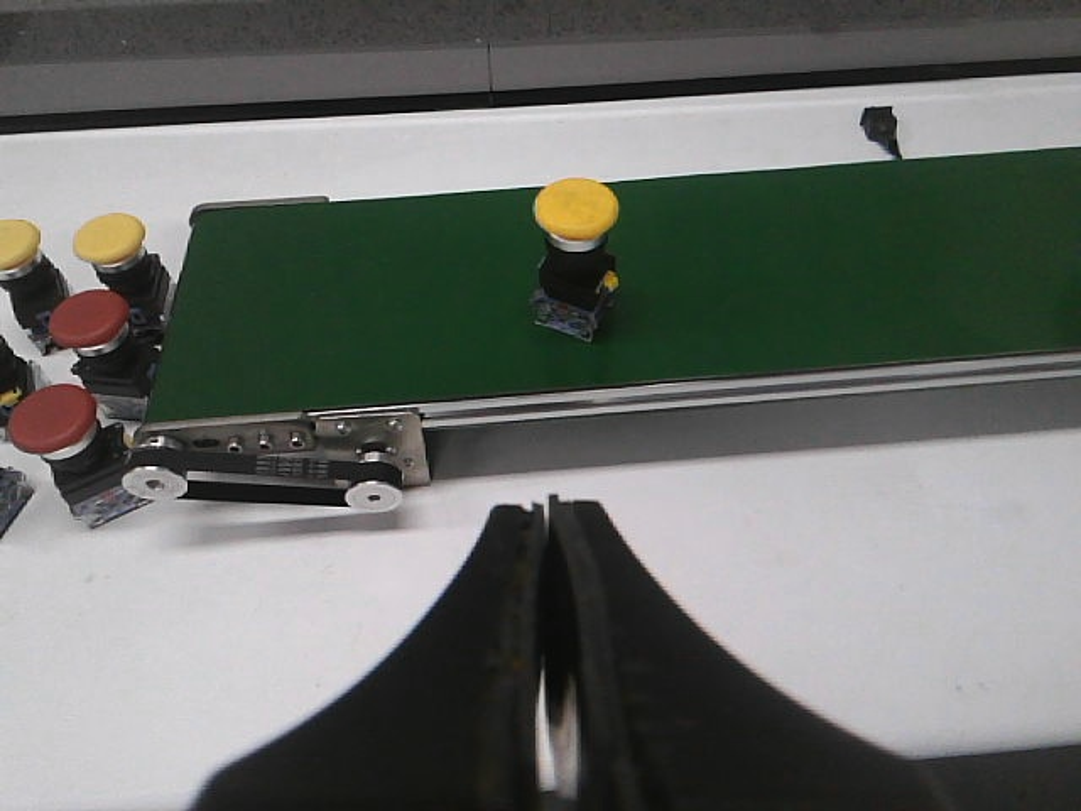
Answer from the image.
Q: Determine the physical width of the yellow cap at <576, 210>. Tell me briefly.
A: Close to 36 millimeters.
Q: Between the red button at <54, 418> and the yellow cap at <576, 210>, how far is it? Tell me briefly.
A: Straight line: 256 millimeters.
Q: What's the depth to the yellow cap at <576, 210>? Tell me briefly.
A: 363 millimeters, roughly.
